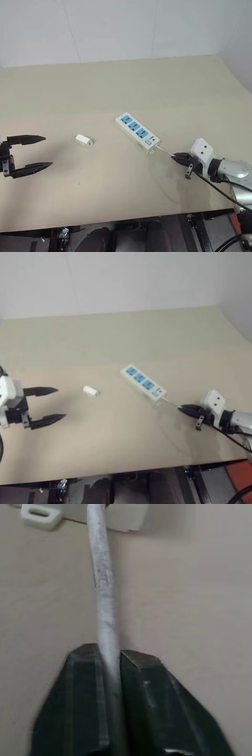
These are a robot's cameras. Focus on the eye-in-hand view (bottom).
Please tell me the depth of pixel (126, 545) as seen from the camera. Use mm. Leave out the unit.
135
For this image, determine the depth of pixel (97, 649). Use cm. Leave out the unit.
8.7
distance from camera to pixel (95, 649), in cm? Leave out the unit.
8.7
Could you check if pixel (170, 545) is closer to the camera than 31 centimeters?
yes
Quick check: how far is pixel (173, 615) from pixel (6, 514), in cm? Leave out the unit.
7.6
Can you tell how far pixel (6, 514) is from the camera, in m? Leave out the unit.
0.133
